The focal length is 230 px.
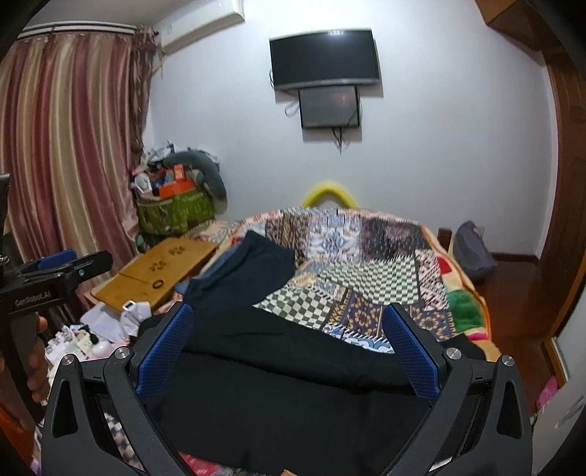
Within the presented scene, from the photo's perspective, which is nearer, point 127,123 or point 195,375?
point 195,375

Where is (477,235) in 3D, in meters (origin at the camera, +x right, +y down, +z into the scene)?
(1.390, -0.051, 1.214)

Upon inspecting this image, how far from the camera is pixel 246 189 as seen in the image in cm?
179.1

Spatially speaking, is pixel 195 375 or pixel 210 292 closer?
pixel 195 375

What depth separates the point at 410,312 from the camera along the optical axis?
437 mm

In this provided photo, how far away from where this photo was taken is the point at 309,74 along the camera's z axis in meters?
1.202

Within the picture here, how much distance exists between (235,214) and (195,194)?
392 mm

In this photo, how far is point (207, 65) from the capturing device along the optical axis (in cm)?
138.8

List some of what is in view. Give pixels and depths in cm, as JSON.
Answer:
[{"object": "pants", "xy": [278, 395], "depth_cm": 24.2}]

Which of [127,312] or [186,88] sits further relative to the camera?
[186,88]

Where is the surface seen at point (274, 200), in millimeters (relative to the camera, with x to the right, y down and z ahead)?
(-94, -331, 1762)

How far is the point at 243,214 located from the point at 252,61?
1.285 m

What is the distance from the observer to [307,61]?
115.9 centimetres

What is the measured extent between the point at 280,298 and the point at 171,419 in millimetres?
344

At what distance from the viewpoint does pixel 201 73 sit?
1.431m

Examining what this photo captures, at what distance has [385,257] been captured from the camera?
2.188 ft

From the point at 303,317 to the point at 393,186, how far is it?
134.5 centimetres

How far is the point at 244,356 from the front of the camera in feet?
0.978
